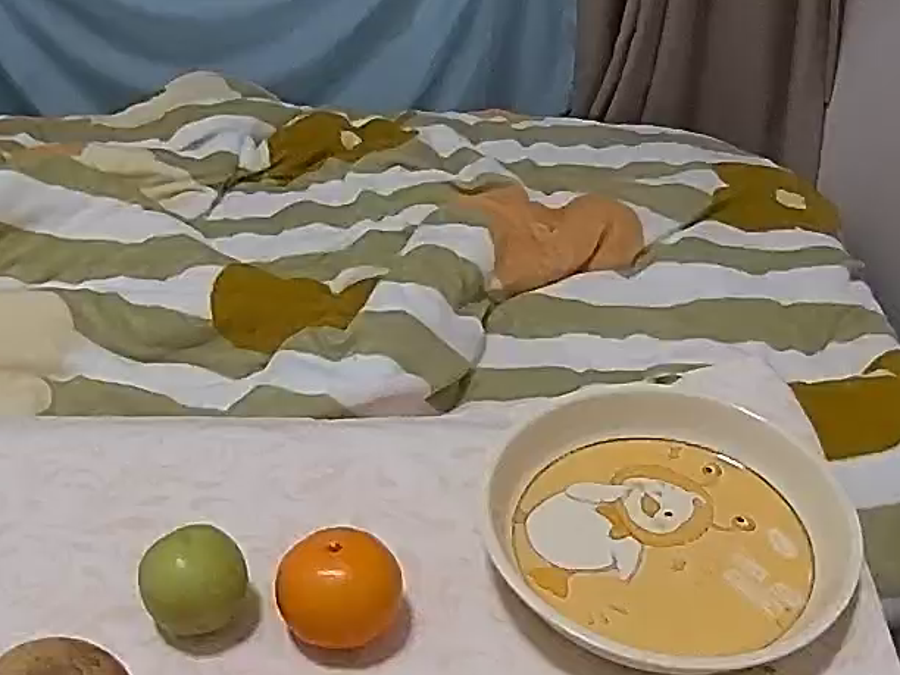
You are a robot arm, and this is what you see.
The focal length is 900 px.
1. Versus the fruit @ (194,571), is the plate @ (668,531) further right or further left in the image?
Right
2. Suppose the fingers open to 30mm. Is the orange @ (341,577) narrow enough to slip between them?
No
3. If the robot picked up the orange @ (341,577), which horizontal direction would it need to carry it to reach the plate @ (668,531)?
Right
